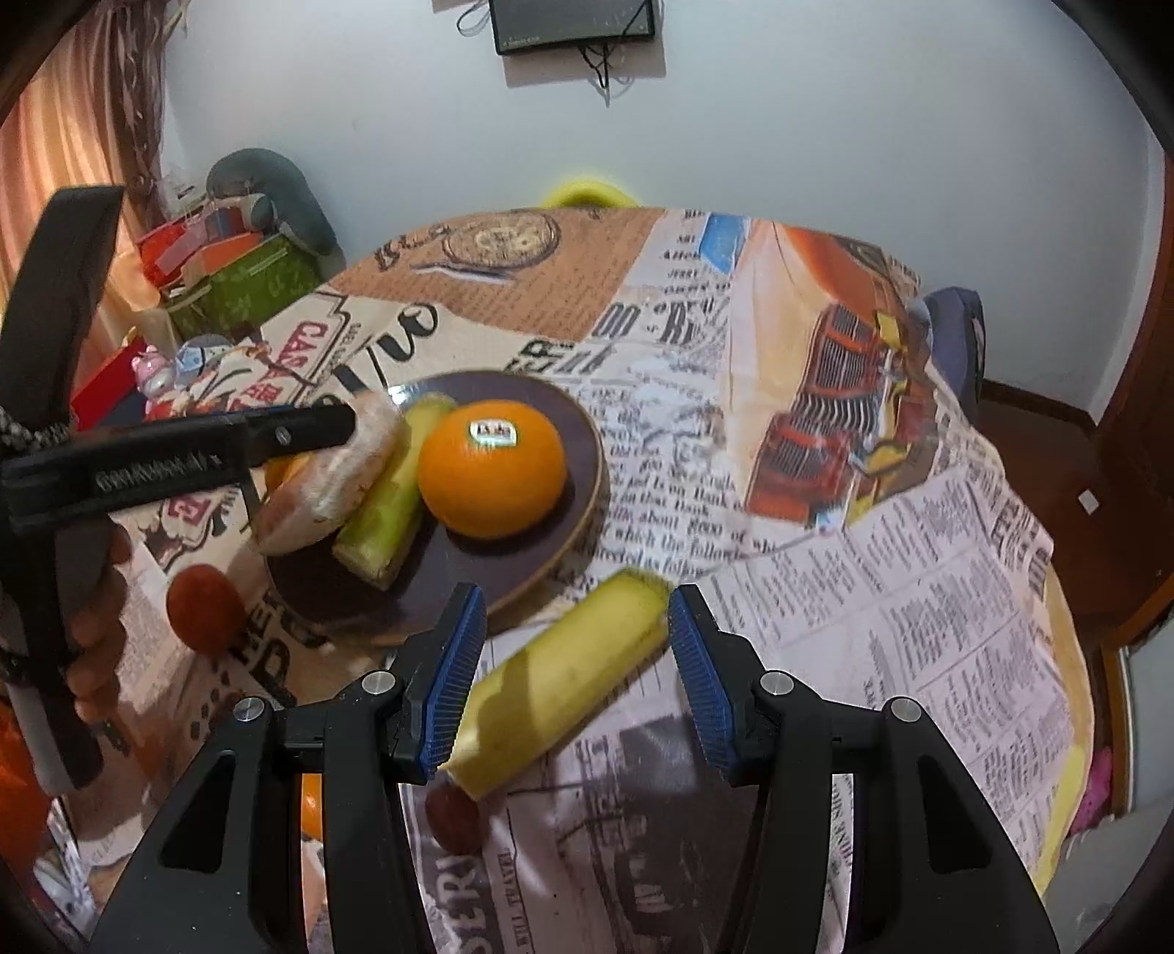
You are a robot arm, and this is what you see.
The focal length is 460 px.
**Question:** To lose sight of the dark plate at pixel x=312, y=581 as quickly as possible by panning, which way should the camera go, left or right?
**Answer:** Right.

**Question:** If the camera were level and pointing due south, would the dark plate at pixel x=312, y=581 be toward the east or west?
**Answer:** East.

